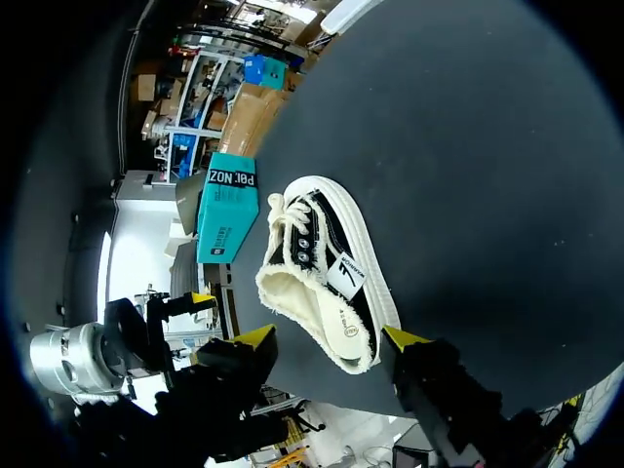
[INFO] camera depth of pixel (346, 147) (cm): 26
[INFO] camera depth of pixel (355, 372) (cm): 18
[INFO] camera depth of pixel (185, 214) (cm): 216
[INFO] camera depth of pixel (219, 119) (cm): 185
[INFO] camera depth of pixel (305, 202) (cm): 24
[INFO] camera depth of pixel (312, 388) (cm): 31
